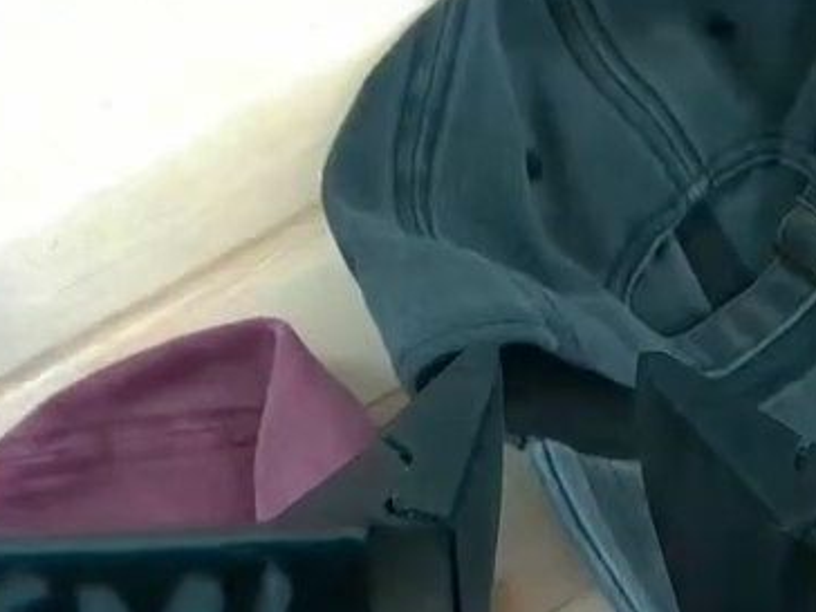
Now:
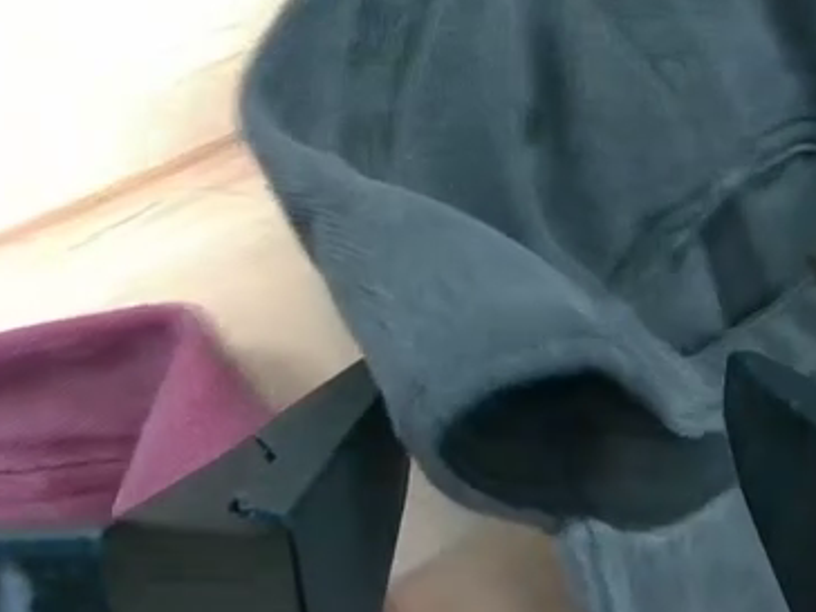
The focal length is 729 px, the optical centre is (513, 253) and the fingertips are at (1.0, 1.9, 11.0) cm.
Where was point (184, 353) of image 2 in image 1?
[282, 353]
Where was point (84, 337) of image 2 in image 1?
[222, 340]
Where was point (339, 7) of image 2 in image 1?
[386, 105]
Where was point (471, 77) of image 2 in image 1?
[482, 142]
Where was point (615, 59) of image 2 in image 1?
[596, 112]
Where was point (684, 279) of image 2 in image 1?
[669, 271]
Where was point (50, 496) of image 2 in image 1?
[217, 447]
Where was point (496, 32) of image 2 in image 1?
[497, 108]
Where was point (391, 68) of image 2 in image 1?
[424, 142]
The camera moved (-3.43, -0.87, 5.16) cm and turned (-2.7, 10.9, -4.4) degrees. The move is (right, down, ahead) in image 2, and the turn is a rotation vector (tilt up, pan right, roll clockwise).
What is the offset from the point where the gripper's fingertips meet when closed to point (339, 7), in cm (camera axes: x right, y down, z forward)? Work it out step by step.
Same point in image 1: (386, 105)
Lens distortion: small
With the camera's turn undone = (386, 105) rotated by (2.7, -10.9, 4.4) degrees = (248, 44)
Parallax in x = 248 - 339 = -91 px
Pixels from centre = 248 - 513 = -265 px
Depth = (focal length * move right - pixels from centre * move ahead) / parallax = (729 * (-3.43) - (-265) * 5.16) / (-91) = (-2500.47 - (-1367.4)) / (-91) = -1133.07 / (-91) = 12.5 cm
Right of the camera = (x - centre x) * depth / focal length = (339 - 513) * 12.5 / 729 = -3.0 cm
Down from the camera = (y - centre y) * depth / focal length = (7 - 253) * 12.5 / 729 = -4.2 cm
Offset = (right, down, depth) - fingertips = (-3.0, -4.2, 12.5) - (1.0, 1.9, 11.0) = (-4.0, -6.1, 1.5) cm
Is that point where the fingertips would close? no
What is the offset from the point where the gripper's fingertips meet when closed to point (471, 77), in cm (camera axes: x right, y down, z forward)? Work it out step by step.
Same point in image 1: (482, 142)
Lens distortion: small
With the camera's turn undone = (482, 142) rotated by (2.7, -10.9, 4.4) degrees = (350, 96)
Parallax in x = 350 - 471 = -121 px
Pixels from centre = 350 - 513 = -163 px
Depth = (focal length * move right - pixels from centre * move ahead) / parallax = (729 * (-3.43) - (-163) * 5.16) / (-121) = (-2500.47 - (-841.08)) / (-121) = -1659.39 / (-121) = 13.7 cm
Right of the camera = (x - centre x) * depth / focal length = (471 - 513) * 13.7 / 729 = -0.8 cm
Down from the camera = (y - centre y) * depth / focal length = (77 - 253) * 13.7 / 729 = -3.3 cm
Offset = (right, down, depth) - fingertips = (-0.8, -3.3, 13.7) - (1.0, 1.9, 11.0) = (-1.8, -5.2, 2.7) cm
Is that point where the fingertips would close? no
